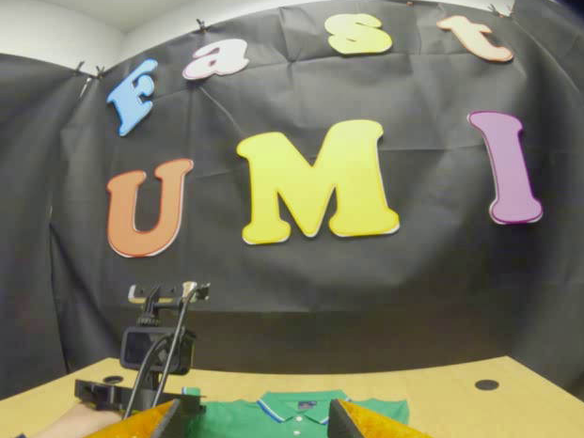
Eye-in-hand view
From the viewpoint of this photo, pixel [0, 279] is 0.57 meters away.
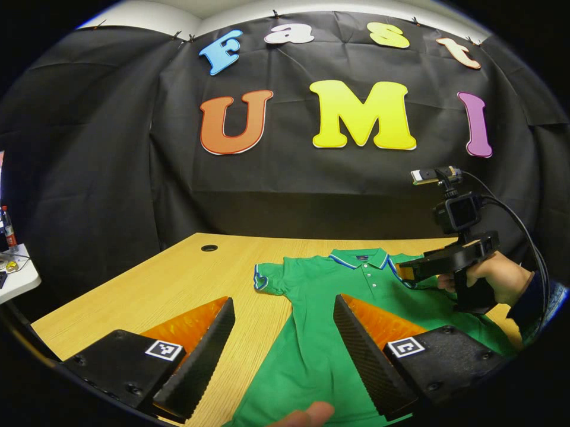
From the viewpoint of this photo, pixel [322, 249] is 0.57 meters away.
